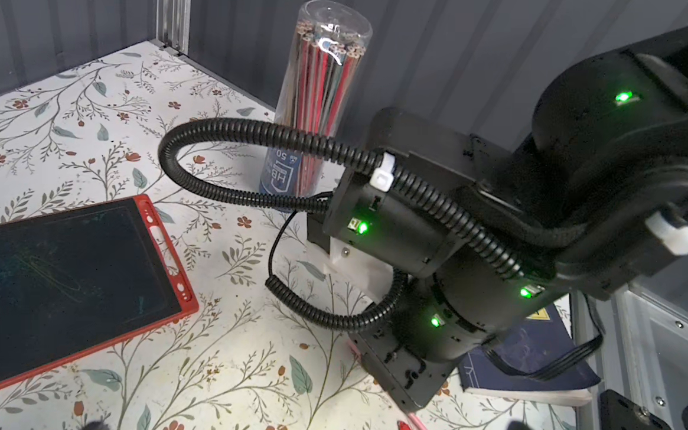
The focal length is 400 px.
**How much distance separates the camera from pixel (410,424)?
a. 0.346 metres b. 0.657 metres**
a

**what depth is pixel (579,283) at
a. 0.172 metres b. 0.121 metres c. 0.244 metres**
a

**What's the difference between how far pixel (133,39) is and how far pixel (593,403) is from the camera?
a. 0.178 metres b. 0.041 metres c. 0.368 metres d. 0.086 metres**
a

